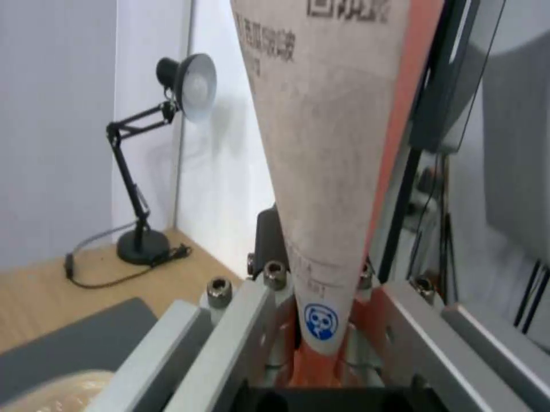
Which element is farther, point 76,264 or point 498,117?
point 498,117

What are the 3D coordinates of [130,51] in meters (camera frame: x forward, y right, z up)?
(1.026, -0.532, 0.432)

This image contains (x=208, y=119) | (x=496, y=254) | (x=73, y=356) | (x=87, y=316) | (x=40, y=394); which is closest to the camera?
(x=40, y=394)

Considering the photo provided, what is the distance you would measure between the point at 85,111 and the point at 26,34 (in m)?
0.23

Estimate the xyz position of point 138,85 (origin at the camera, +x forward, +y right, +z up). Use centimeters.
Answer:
(101.6, -49.6, 33.3)

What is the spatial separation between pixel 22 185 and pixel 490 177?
2.15 m

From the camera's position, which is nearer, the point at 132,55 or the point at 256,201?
the point at 256,201

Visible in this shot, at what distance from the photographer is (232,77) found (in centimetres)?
79.4

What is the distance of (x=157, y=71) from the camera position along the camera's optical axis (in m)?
0.68

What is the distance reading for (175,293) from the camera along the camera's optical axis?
70.5 centimetres

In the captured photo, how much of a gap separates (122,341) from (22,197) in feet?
2.37

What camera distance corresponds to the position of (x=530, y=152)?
1184mm

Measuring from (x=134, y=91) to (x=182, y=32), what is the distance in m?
0.30

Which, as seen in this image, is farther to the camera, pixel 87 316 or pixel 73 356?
pixel 87 316

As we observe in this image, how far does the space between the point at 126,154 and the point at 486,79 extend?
5.561ft

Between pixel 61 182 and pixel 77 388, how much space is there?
0.87 meters

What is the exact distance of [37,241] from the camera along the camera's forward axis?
1.01 m

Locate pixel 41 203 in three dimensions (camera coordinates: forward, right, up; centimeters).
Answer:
(99.8, -84.1, 0.6)

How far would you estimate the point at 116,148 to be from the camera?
0.81 meters

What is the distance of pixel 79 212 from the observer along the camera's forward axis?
43.48 inches

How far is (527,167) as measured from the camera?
1222mm

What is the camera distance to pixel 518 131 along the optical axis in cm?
124.1

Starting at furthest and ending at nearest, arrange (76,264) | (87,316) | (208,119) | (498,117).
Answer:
(498,117), (208,119), (76,264), (87,316)
